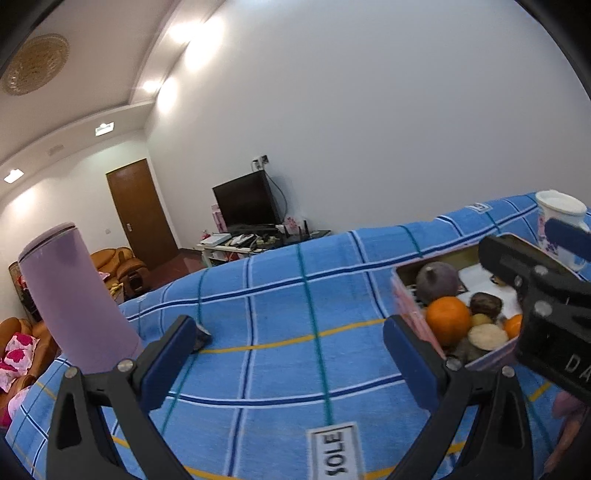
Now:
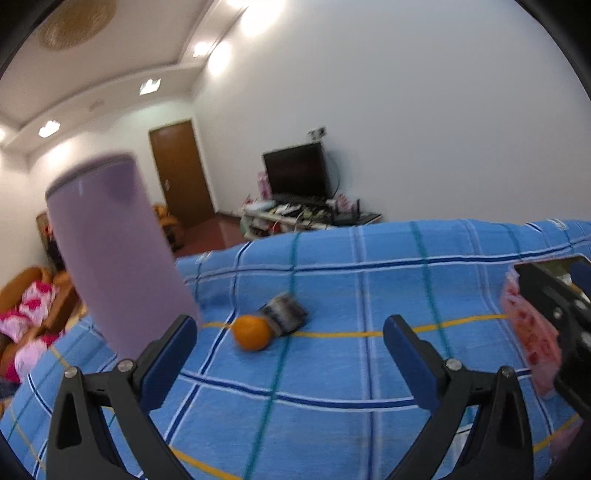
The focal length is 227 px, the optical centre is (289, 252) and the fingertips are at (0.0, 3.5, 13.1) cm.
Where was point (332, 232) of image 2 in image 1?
[231, 265]
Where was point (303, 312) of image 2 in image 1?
[204, 334]
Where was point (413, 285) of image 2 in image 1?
[296, 301]
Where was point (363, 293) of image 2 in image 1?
[251, 313]
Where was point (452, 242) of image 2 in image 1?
[336, 256]
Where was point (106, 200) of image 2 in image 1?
[60, 262]
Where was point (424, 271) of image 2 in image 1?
[306, 288]
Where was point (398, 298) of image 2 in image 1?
[282, 314]
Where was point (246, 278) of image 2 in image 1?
[168, 311]
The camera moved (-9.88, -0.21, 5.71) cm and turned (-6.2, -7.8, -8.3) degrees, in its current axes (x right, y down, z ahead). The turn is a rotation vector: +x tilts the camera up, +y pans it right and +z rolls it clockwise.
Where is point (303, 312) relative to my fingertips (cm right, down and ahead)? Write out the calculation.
In image 1: (204, 334)
Lens distortion: too large to triangulate
Depth by eye ≈ 22.0 cm
Right of the camera ≈ 1.5 cm
Down from the camera ≈ 5.9 cm
From the fingertips = (right, down, depth) − fingertips = (1.5, 5.9, 22.0) − (0.0, 3.5, 13.1) = (1.5, 2.4, 8.9) cm
If I closed now, would that point be between the fingertips? no
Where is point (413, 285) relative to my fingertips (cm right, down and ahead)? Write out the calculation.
In image 1: (296, 301)
Lens distortion: too large to triangulate
Depth by eye ≈ 22.2 cm
Right of the camera ≈ 13.8 cm
Down from the camera ≈ 3.7 cm
From the fingertips = (right, down, depth) − fingertips = (13.8, 3.7, 22.2) − (0.0, 3.5, 13.1) = (13.8, 0.2, 9.1) cm
If I closed now, would that point be between the fingertips? no
